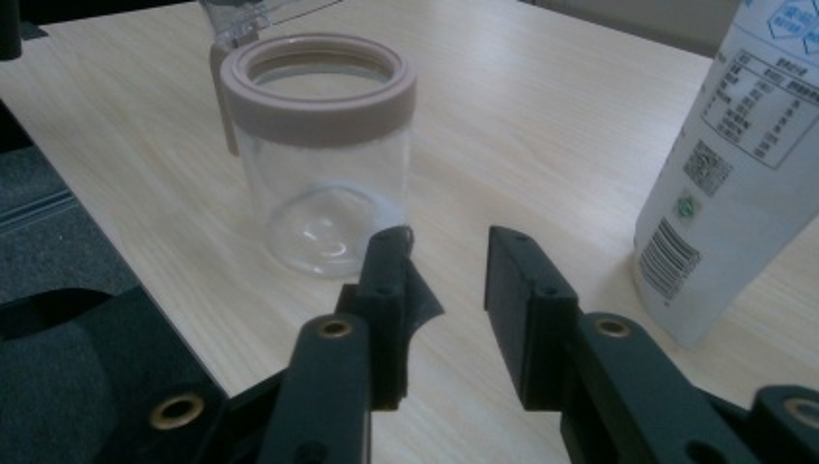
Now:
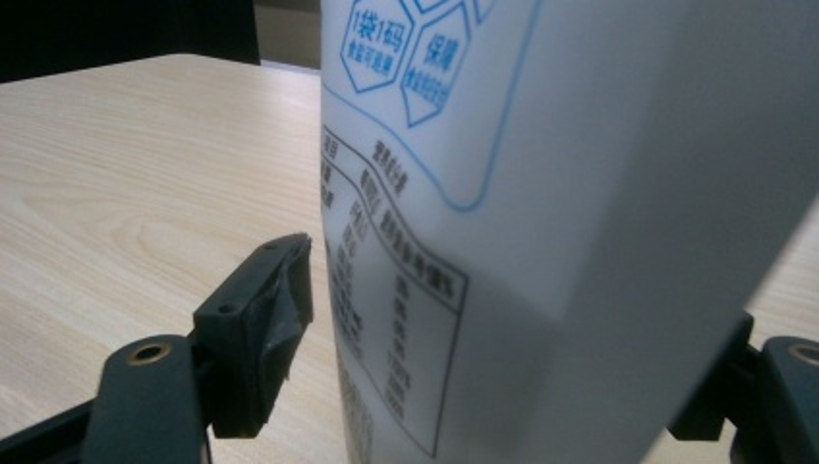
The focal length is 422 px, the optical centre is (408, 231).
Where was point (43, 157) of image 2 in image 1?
hidden
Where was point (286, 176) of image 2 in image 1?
[528, 86]
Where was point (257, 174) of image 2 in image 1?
[506, 81]
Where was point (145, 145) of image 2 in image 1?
[416, 47]
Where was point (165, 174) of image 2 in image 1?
[440, 70]
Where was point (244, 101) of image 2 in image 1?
[475, 20]
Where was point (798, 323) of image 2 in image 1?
out of view
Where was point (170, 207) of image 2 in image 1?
[454, 94]
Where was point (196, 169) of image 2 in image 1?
[460, 70]
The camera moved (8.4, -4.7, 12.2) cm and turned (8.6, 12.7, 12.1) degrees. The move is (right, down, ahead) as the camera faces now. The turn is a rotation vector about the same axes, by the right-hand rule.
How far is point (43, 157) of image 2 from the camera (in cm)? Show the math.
Match in image 1: hidden, so can't triangulate
Depth ≈ 30.6 cm
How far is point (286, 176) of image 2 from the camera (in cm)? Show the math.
Match in image 1: (528, 86)
Lens distortion: small
With the camera's turn undone = (528, 86) rotated by (-8.6, -12.7, -12.1) degrees = (405, 146)
Disparity in x = 405 - 286 = 119 px
Pixels from centre = 405 - 408 = -3 px
Depth = (focal length * move right - pixels from centre * move ahead) / disparity = (422 * 8.4 - (-3) * 12.2) / 119 = (3544.8 - (-36.6)) / 119 = 3581.4 / 119 = 30.1 cm
